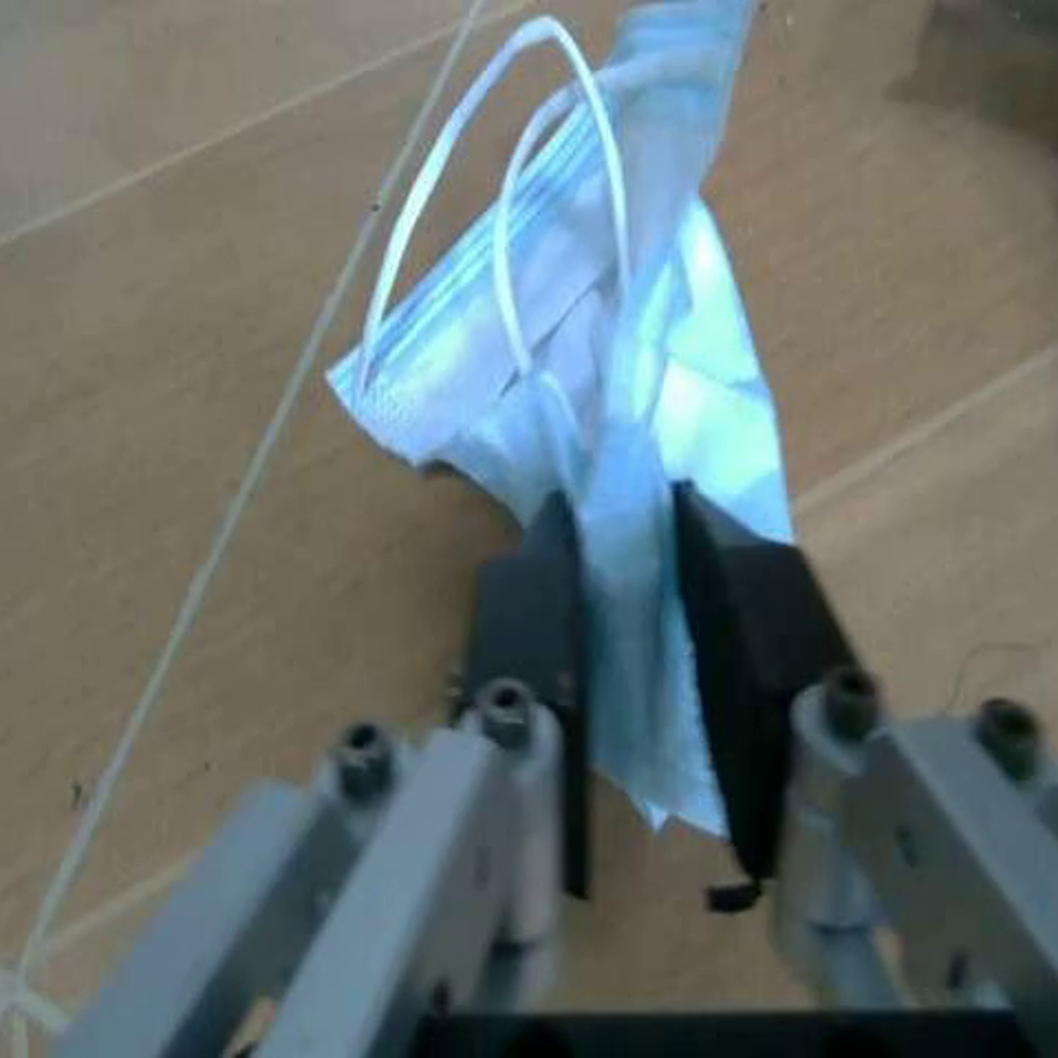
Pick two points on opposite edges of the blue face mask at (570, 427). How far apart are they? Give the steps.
Real size ~ 8.8 cm
Opposite edges: (380, 443), (771, 412)
Size in the image = sqrt((771 - 380)**2 + (443 - 412)**2) = 392 px
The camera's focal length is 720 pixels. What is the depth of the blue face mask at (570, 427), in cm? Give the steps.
Depth = focal length * real size / size in the image = 720 * 8.8 / 392 = 16.2 cm
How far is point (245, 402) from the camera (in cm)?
17.8
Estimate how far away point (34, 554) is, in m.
0.169
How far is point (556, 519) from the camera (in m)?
0.129
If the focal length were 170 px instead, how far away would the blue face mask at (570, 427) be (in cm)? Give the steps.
Depth = focal length * real size / size in the image = 170 * 8.8 / 392 = 3.8 cm
